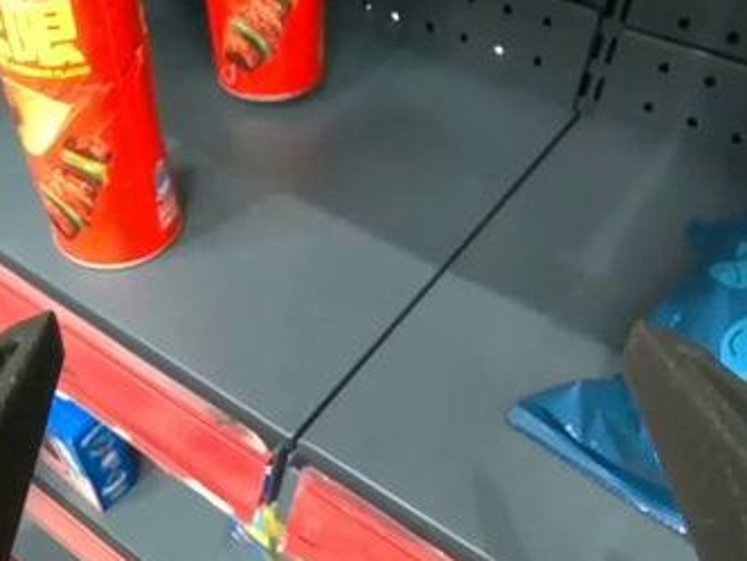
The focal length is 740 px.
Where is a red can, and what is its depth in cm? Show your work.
Position in the image: (271, 23)
Edge pixels: (212, 29), (322, 29)
Span in pixels = 322 - 212 = 110 px
Real span: about 6.2 cm
Distance = focal length * real span / span in pixels = 740 * 6.2 / 110 = 41.7 cm
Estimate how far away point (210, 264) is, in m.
0.372
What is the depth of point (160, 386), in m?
0.331
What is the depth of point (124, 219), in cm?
34.8
